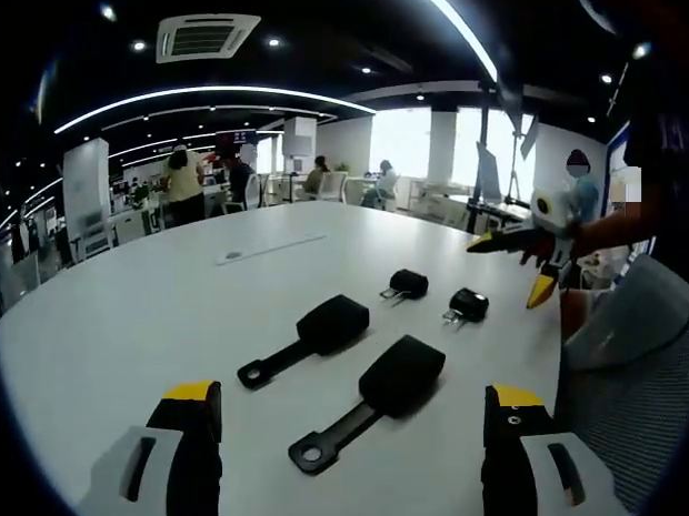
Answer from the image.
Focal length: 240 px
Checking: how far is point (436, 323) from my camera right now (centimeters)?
28.5 cm.
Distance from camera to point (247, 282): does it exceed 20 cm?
Yes.
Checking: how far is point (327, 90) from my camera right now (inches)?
158.7 in.
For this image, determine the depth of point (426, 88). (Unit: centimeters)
341.0 cm.
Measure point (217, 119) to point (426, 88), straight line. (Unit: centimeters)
489.8 cm.
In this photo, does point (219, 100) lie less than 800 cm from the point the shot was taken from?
Yes.
